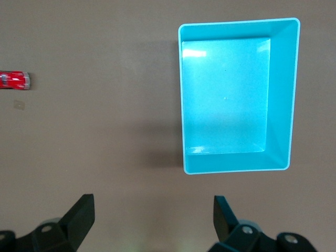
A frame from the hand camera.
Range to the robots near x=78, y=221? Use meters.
0.124 m

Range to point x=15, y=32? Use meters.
0.500 m

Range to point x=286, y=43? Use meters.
0.440 m

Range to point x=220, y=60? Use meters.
0.507 m

